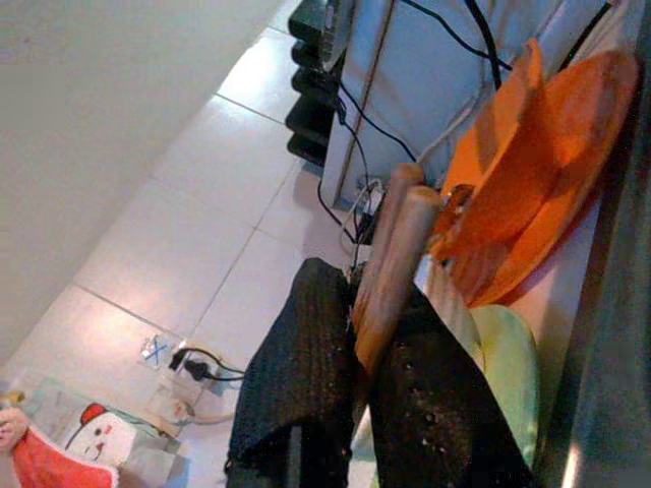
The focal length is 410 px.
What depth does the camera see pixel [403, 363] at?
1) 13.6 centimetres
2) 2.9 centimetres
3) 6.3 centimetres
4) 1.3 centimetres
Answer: 3
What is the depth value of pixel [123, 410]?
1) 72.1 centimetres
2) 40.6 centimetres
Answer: 1
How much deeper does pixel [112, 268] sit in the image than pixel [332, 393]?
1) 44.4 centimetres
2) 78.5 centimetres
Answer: 2
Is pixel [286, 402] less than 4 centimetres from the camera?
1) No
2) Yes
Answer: 1
